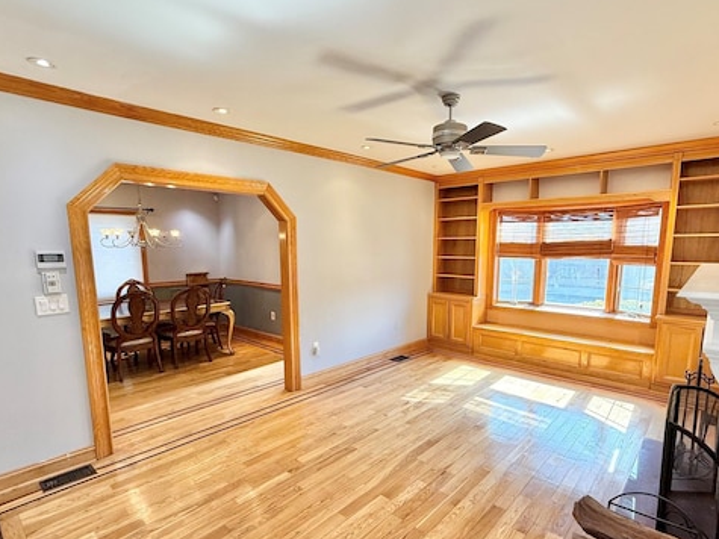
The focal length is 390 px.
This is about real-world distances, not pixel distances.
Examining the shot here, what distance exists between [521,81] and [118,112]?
278 cm

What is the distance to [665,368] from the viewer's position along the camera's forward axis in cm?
388

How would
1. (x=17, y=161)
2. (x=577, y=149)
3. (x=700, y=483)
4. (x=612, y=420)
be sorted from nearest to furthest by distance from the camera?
(x=700, y=483) → (x=17, y=161) → (x=612, y=420) → (x=577, y=149)

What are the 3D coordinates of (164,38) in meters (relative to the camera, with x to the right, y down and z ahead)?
(-0.95, -1.12, 2.12)

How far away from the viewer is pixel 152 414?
3745mm

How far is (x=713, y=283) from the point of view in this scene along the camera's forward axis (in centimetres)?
128

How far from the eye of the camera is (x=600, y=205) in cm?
466

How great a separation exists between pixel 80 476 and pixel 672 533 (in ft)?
12.2

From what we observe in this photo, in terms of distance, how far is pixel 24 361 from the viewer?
270 cm

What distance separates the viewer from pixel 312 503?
7.85ft

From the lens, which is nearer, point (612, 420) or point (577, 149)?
point (612, 420)

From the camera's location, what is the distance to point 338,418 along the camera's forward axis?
358 cm

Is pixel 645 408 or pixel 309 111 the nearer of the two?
pixel 309 111

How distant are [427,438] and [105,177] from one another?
3.14 m

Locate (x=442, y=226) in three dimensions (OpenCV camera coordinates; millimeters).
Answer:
(1321, -633, 6139)

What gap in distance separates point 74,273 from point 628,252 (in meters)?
5.45

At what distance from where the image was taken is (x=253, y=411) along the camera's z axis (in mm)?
3779

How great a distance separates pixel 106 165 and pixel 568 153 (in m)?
4.33

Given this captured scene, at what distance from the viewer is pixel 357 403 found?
3.91 metres

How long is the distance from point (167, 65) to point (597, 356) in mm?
4818

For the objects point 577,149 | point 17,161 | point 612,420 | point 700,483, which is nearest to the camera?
point 700,483

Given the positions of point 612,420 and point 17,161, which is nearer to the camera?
point 17,161

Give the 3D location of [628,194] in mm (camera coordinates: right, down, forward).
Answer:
(2948, -793, 4205)
